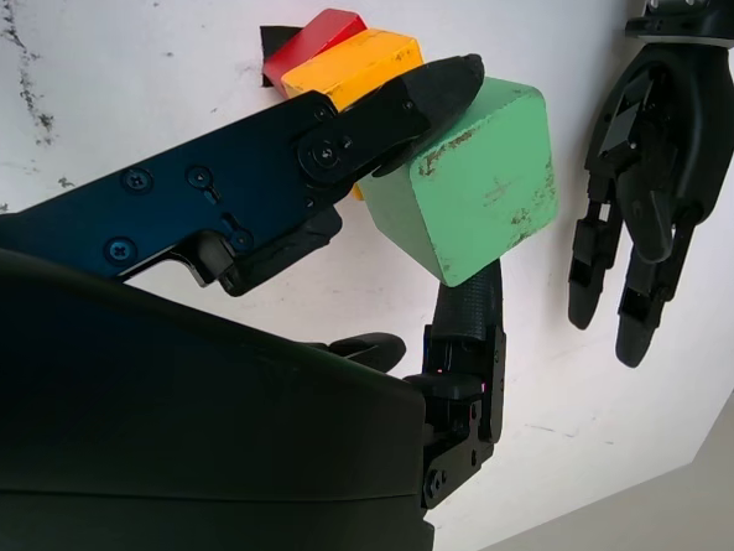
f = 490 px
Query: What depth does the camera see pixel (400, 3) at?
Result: 0.265 m.
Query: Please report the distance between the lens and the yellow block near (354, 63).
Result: 0.188 m.
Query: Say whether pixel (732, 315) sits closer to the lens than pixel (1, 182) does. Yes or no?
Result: No.
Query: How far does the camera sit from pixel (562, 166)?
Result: 0.372 m.
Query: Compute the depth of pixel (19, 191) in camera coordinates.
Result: 0.244 m.
